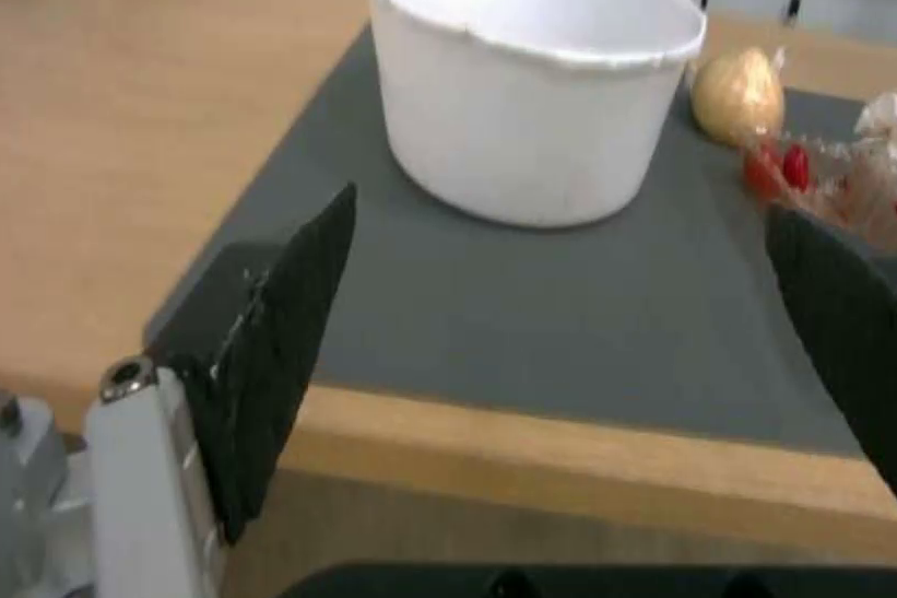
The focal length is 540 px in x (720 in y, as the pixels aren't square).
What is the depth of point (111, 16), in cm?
47.3
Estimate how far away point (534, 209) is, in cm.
31.5
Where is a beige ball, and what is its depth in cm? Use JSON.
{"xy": [734, 92], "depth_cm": 43.1}
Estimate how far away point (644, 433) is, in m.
0.232
